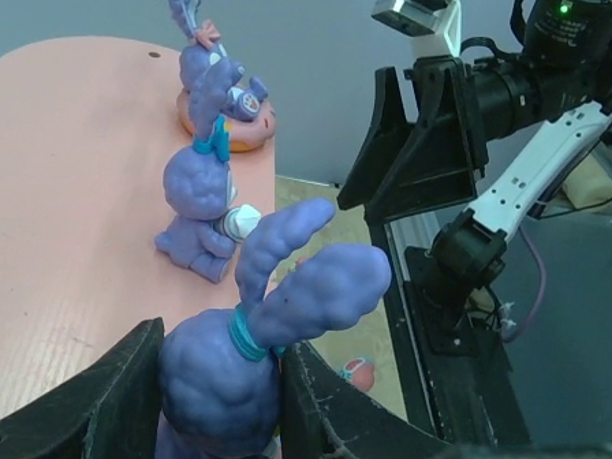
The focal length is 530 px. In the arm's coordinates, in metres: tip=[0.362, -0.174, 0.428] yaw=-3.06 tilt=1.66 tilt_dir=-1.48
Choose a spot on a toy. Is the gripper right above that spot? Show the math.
Toy: at (250, 119)
Spot straight below the gripper: (219, 331)
Error right in the picture ~ 0.018 m
Error up in the picture ~ 0.183 m
Picture right, in the arm's axes = (cos(yaw), sin(yaw)) = (cos(-3.06), sin(-3.06)) = (-0.997, -0.082)
Picture up, in the arm's axes = (-sin(yaw), cos(yaw)) = (0.082, -0.997)
Move = error right * picture right + error up * picture up = 0.018 * (-0.997, -0.082) + 0.183 * (0.082, -0.997) = (-0.003, -0.184) m
New position = tip + move = (0.362, -0.174) + (-0.003, -0.184) = (0.359, -0.358) m
Distance to move = sqrt((-0.003)**2 + (-0.184)**2) = 0.184 m
Lined up (within 0.02 m)? 0.184 >= 0.02, so no
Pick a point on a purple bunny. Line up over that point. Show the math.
Purple bunny: at (220, 355)
Spot straight below the gripper: (219, 331)
Error right in the picture ~ -0.002 m
Error up in the picture ~ -0.021 m
Picture right, in the arm's axes = (cos(yaw), sin(yaw)) = (cos(-3.06), sin(-3.06)) = (-0.997, -0.082)
Picture up, in the arm's axes = (-sin(yaw), cos(yaw)) = (0.082, -0.997)
Move = error right * picture right + error up * picture up = -0.002 * (-0.997, -0.082) + (-0.021) * (0.082, -0.997) = (0.000, 0.021) m
New position = tip + move = (0.362, -0.174) + (0.000, 0.021) = (0.362, -0.153) m
Distance to move = sqrt(0.000**2 + 0.021**2) = 0.021 m
Lined up before the move (within 0.02 m)? 0.021 >= 0.02, so no
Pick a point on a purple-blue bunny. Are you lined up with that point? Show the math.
Purple-blue bunny: at (200, 187)
Spot straight below the gripper: (219, 331)
Error right in the picture ~ -0.009 m
Error up in the picture ~ 0.079 m
Picture right, in the arm's axes = (cos(yaw), sin(yaw)) = (cos(-3.06), sin(-3.06)) = (-0.997, -0.082)
Picture up, in the arm's axes = (-sin(yaw), cos(yaw)) = (0.082, -0.997)
Move = error right * picture right + error up * picture up = -0.009 * (-0.997, -0.082) + 0.079 * (0.082, -0.997) = (0.015, -0.078) m
New position = tip + move = (0.362, -0.174) + (0.015, -0.078) = (0.377, -0.252) m
Distance to move = sqrt(0.015**2 + (-0.078)**2) = 0.079 m
Lined up (within 0.02 m)? 0.079 >= 0.02, so no
